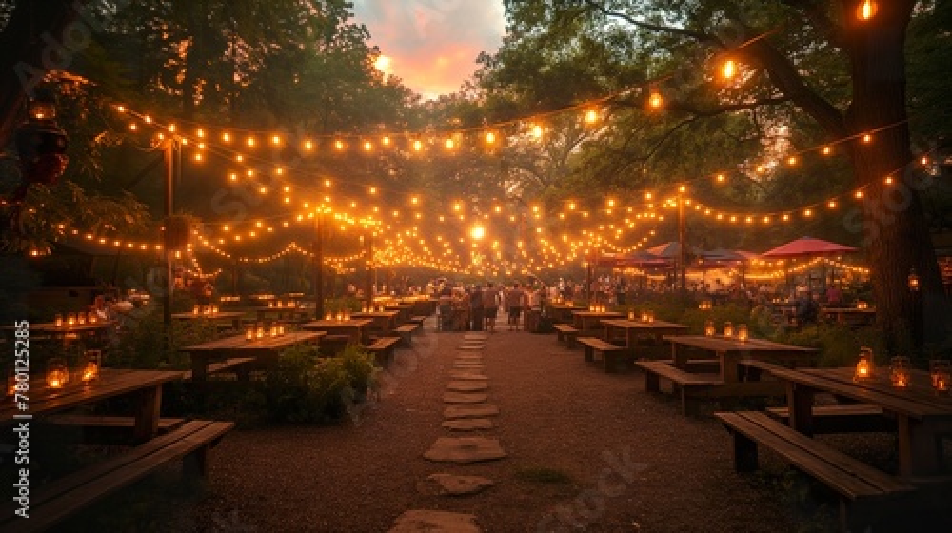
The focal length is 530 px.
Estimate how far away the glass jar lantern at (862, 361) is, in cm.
437.7
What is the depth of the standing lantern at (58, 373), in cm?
364.5
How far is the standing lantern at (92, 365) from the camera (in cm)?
398.6
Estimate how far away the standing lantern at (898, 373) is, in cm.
408.0
